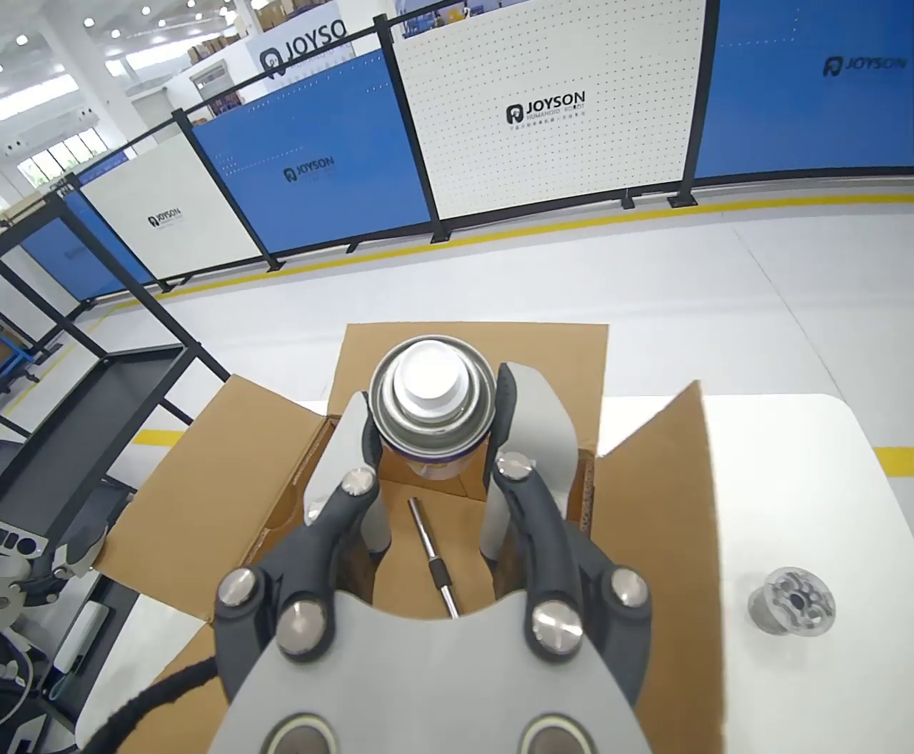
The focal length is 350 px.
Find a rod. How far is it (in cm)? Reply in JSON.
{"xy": [430, 554], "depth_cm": 42.2}
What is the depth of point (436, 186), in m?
2.187
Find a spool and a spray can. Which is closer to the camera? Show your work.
Spool: pixel (792, 600), depth: about 27.8 cm
Spray can: pixel (433, 399), depth: about 10.1 cm
Compare the depths: 10.1 < 27.8
Answer: spray can
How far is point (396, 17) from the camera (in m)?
1.583
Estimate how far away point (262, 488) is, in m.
0.360
